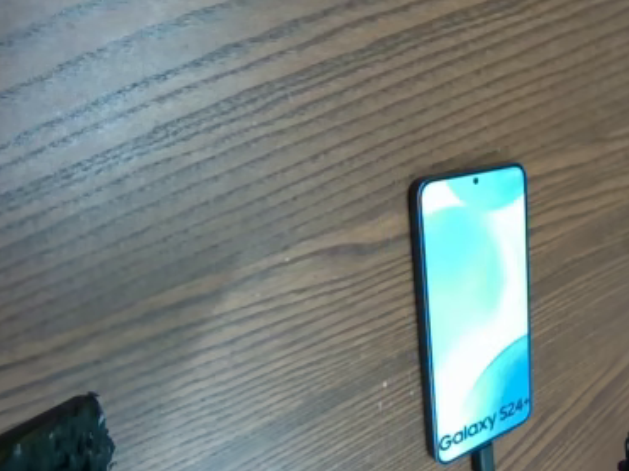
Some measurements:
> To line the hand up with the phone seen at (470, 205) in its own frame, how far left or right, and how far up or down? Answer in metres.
Right: 0.047 metres, down: 0.039 metres
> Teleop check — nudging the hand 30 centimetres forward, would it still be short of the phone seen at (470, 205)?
No
